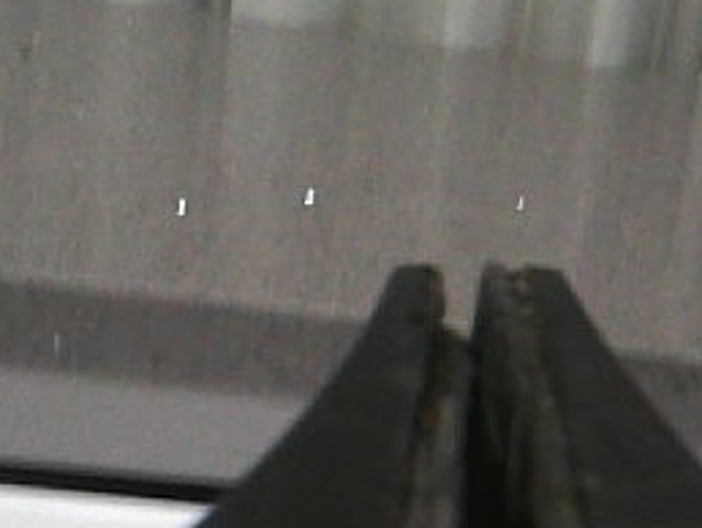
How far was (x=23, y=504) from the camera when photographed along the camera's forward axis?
63.0cm

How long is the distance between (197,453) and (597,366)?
0.550 metres

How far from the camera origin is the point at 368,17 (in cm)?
123.7

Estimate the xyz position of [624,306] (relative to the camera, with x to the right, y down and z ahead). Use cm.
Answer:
(13.1, 2.1, 64.3)

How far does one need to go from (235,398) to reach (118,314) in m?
0.065

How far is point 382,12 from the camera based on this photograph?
123.3 centimetres

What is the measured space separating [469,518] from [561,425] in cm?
1.3

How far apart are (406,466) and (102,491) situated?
0.577m

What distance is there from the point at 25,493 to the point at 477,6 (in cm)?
69.1

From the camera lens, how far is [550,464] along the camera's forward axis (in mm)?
90

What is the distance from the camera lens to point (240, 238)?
683mm

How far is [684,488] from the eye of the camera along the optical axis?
0.279ft

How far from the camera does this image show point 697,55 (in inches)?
47.75

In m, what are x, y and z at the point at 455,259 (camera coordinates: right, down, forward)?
(0.053, -0.002, 0.680)

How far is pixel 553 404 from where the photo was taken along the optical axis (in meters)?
0.097

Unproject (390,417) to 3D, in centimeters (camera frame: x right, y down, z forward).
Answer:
(0.3, 1.0, 9.5)

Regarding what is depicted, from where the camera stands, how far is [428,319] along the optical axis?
0.380 ft
